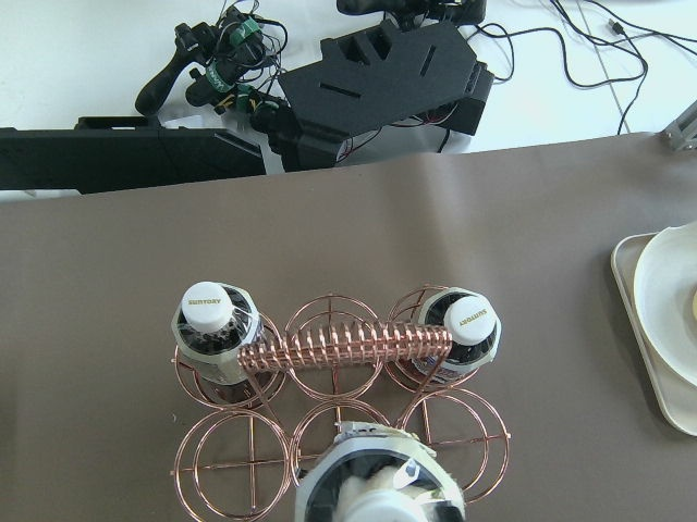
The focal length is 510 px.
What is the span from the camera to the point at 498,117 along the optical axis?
0.76 meters

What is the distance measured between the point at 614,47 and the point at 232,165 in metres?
0.65

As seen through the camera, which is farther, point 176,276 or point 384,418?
point 176,276

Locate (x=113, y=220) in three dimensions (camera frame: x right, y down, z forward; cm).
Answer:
(-26.3, -4.9, 56.7)

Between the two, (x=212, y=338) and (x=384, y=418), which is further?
(x=384, y=418)

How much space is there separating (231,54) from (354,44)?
0.521ft

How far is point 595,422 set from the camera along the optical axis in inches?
20.40

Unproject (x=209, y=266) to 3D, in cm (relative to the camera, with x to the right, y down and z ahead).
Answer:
(-15.3, 0.3, 55.5)

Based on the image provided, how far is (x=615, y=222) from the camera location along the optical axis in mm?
596

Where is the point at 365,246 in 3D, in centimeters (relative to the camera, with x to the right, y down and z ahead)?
(1.8, -2.0, 57.2)

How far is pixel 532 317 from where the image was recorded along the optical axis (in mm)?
553

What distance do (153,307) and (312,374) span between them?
0.601ft

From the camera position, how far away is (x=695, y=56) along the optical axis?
0.82 metres

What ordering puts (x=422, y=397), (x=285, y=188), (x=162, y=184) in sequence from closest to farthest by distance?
(x=422, y=397) < (x=285, y=188) < (x=162, y=184)

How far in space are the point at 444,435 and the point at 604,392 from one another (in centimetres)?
17.7

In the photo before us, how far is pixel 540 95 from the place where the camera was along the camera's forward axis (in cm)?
77.8

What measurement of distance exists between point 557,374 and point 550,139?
38.0 cm

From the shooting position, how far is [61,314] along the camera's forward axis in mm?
530

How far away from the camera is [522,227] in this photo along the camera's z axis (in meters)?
0.59

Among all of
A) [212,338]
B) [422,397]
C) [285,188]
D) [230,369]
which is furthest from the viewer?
[285,188]

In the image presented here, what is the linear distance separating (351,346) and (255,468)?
0.33 m

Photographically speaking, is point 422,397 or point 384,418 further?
point 384,418

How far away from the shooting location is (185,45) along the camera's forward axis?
0.66 m
